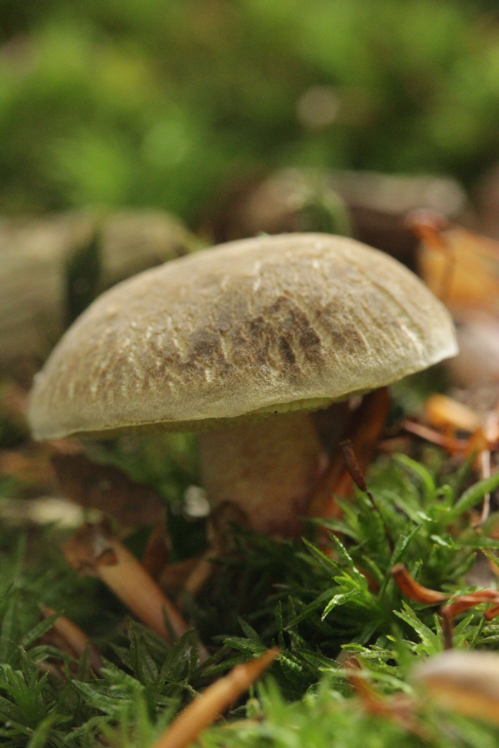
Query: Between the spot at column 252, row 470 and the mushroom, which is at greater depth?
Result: the spot at column 252, row 470
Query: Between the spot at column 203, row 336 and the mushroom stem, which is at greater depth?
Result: the mushroom stem
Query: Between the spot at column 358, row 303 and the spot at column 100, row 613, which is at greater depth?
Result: the spot at column 100, row 613
